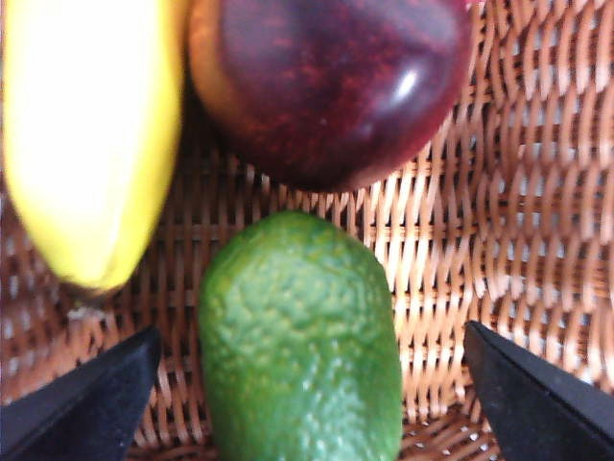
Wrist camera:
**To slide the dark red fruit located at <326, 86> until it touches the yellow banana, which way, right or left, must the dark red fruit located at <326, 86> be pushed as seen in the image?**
left

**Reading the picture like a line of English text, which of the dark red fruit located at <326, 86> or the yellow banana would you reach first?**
the yellow banana

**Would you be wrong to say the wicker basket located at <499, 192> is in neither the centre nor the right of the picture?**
yes

